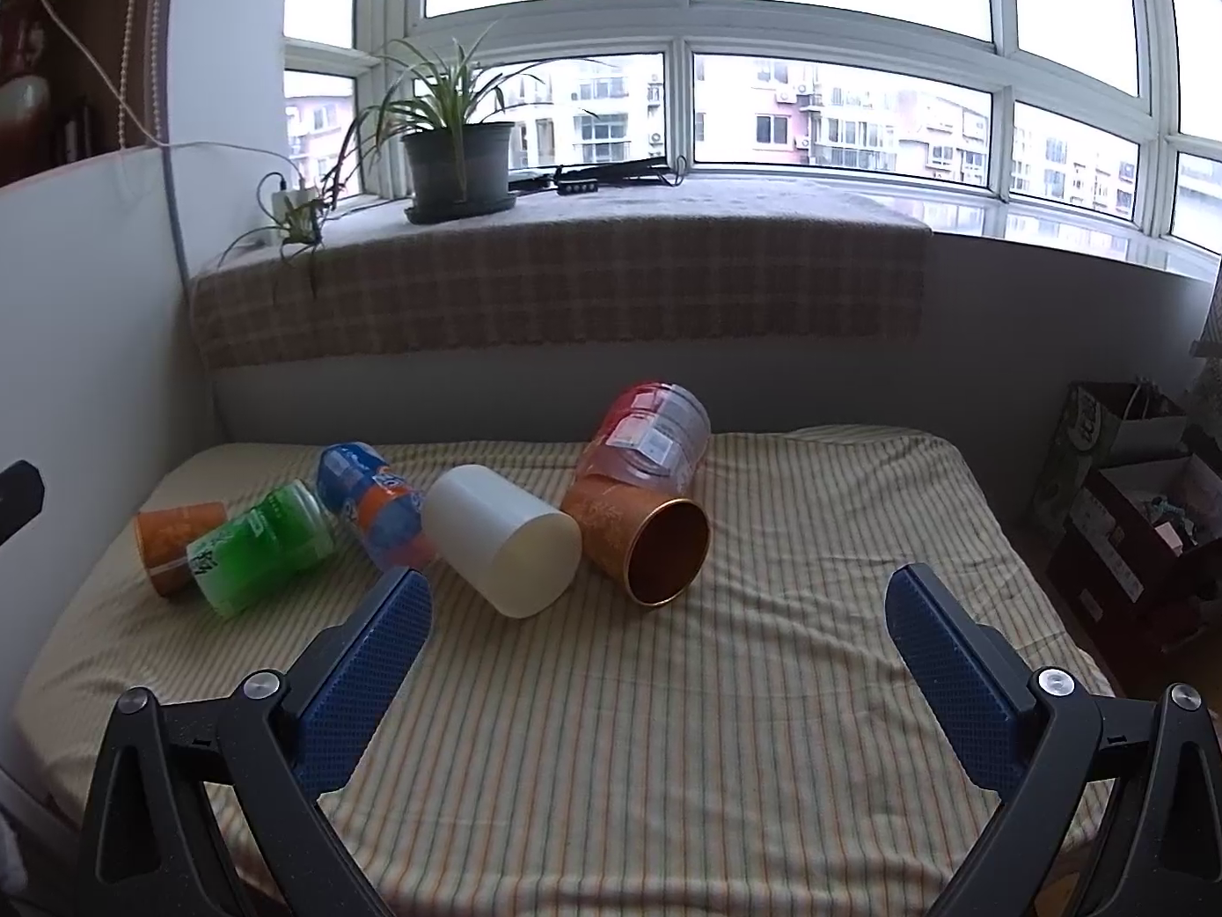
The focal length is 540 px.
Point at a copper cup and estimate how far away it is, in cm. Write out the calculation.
Location: (668, 539)
Edges: (583, 477), (694, 578)
Apparent size = sqrt((694 - 583)**2 + (578 - 477)**2) = 150 px
Real size ~ 10.0 cm
Depth = focal length * real size / apparent size = 540 * 10.0 / 150 = 36.0 cm
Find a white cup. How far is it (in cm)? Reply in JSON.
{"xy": [521, 550], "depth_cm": 30.0}
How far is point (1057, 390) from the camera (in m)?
0.623
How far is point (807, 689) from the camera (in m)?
0.269
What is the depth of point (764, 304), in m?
0.558
